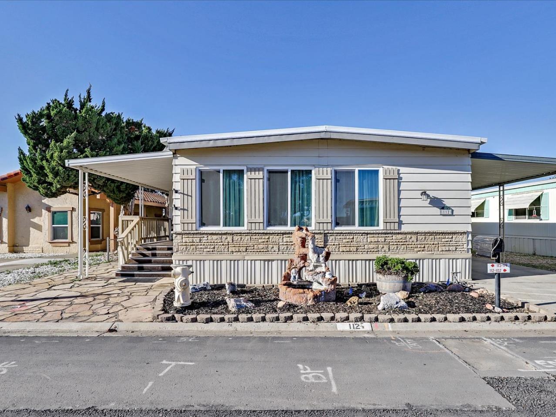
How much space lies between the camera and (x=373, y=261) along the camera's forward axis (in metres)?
7.79

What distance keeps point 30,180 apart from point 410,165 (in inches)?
607

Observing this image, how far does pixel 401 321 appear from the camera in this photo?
5.03 meters

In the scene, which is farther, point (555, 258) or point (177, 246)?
point (555, 258)

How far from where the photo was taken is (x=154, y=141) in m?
15.9

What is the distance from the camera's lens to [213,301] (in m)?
6.15

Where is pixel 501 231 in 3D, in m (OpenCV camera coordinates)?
(9.64, 0.99, 13.25)

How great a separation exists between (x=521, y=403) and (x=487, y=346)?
1456 mm

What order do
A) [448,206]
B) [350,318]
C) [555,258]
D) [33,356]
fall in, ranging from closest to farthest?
[33,356] → [350,318] → [448,206] → [555,258]

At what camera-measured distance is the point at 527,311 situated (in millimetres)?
5384

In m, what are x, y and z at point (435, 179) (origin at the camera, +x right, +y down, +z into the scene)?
(3.95, -0.71, 7.75)

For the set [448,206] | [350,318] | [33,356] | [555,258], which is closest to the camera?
[33,356]

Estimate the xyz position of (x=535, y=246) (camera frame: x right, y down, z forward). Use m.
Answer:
(12.18, 1.78, 14.50)

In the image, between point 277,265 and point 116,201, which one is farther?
point 116,201

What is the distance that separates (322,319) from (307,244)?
174cm

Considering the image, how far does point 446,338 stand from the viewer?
4537 mm

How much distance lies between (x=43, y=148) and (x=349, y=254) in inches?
550

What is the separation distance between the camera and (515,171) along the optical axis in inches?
378

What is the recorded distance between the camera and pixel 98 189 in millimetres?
13968

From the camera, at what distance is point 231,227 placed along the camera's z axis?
7836mm

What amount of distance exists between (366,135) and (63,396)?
23.0 ft

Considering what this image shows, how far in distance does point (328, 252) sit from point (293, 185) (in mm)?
2165

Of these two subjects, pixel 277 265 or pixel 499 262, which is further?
pixel 277 265
